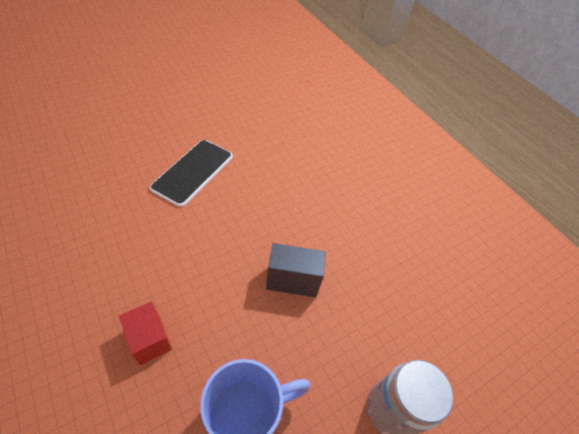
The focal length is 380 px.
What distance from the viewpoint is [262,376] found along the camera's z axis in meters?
0.411

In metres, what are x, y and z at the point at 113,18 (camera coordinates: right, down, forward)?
(-0.432, -0.488, 0.925)

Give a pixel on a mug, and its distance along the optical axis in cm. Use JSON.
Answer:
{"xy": [246, 399], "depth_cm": 44.2}

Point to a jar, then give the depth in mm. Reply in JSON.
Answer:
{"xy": [411, 399], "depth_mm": 365}

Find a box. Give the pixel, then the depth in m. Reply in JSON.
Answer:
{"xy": [295, 269], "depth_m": 0.482}

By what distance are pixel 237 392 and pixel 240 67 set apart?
2.239 feet

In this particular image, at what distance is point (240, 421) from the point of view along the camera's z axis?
428 mm

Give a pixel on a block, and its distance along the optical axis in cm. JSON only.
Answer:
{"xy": [145, 333], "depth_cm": 43.7}

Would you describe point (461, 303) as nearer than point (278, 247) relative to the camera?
No

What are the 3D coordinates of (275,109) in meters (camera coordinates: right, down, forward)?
(-0.029, -0.220, 0.773)

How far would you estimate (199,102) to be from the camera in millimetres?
764

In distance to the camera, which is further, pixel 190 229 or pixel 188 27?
pixel 188 27

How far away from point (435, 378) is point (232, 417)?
9.00 inches

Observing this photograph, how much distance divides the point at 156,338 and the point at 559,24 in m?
2.837

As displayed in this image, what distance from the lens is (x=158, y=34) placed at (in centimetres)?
90.0

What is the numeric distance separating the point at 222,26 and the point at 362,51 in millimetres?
1833

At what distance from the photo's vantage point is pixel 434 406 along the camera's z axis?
363 millimetres

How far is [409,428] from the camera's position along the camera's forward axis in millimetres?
374

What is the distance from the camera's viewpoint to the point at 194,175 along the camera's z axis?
2.084 ft

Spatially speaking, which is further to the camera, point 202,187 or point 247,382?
point 202,187

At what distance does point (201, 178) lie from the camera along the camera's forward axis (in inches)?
24.92
